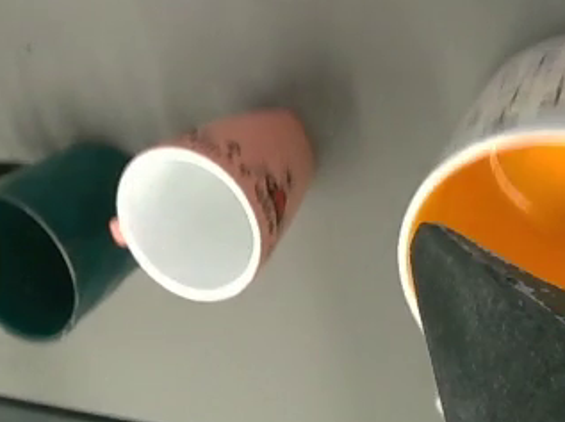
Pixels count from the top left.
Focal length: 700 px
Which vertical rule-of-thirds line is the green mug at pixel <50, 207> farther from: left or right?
Right
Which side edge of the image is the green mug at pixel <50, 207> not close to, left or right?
Right
